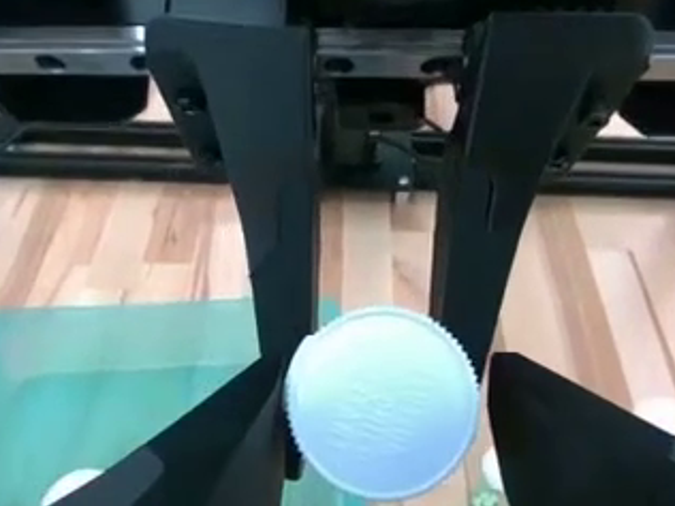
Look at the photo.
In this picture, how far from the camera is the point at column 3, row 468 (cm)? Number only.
46.9

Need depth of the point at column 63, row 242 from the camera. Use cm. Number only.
62.6

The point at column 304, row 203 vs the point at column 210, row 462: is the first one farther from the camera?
Yes.

